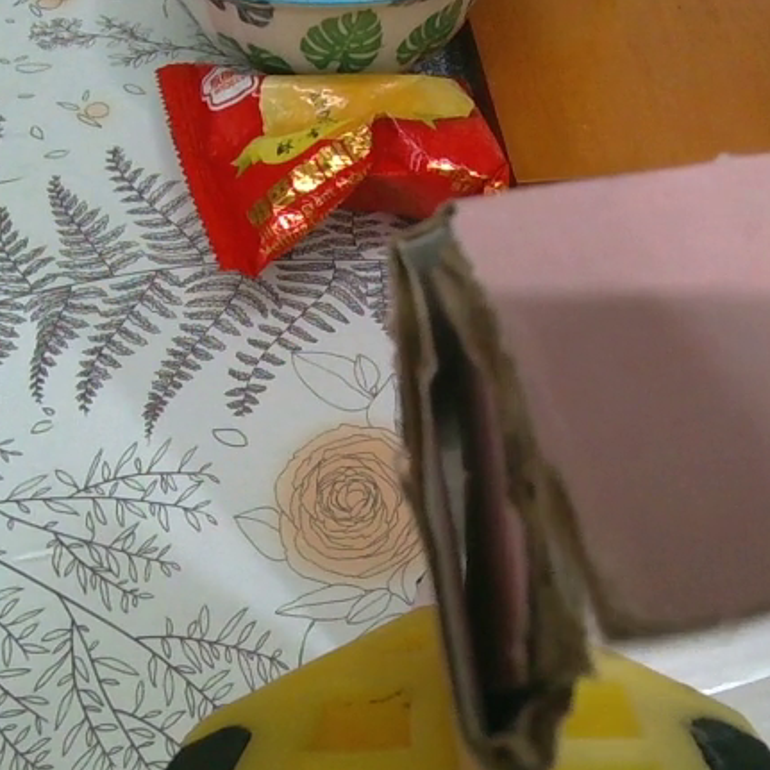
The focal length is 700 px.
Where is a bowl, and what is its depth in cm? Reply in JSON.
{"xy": [283, 15], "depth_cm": 17.7}
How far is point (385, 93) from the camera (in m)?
0.19
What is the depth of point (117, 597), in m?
0.15
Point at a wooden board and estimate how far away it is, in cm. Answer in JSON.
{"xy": [692, 66], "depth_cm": 22.7}
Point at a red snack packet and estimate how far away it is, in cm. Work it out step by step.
Pixel: (276, 149)
Edge pixels: (186, 178), (457, 88)
Size in pixels = sqrt((457 - 186)^2 + (178 - 88)^2) = 286 px
Actual size: about 7.8 cm
Depth = focal length * actual size / size in pixels = 700 * 7.8 / 286 = 19.1 cm
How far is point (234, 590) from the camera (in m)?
0.16
